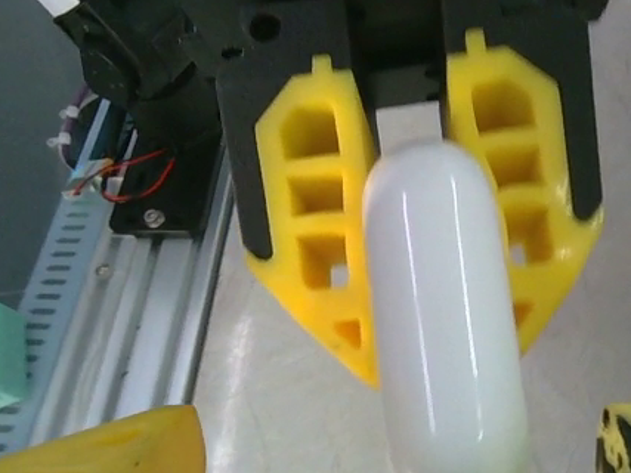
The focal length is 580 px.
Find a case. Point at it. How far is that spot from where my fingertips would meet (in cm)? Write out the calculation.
Where the fingertips would meet: pixel (399, 436), depth ~ 9.3 cm
Case: pixel (445, 321), depth ~ 8.5 cm
Forward = object depth - fingertip depth = 8.5 - 9.3 = -0.8 cm
Right of the fingertips ~ 0.7 cm
Down from the fingertips ~ -2.0 cm
Straight-line distance = sqrt(forward**2 + right**2 + down**2) = sqrt((-0.8)**2 + 0.7**2 + (-2.0)**2) = 2.3 cm
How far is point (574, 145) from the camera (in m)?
0.105
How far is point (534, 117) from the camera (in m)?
0.105
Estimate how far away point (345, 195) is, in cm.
10.8
